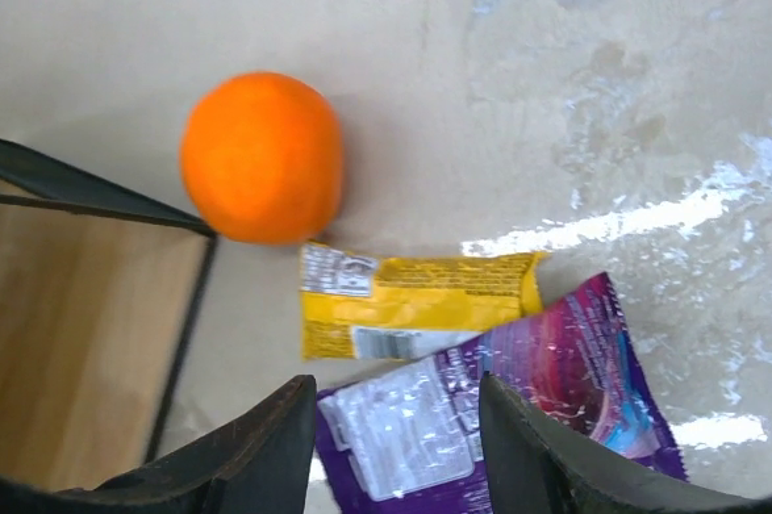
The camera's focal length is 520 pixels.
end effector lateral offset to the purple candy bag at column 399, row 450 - 0.1 centimeters to the right
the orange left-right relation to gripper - Left
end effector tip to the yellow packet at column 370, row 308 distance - 9.7 centimeters
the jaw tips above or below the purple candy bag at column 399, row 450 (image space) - Above
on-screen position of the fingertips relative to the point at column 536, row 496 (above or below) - Above
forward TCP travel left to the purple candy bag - 2.9 centimeters
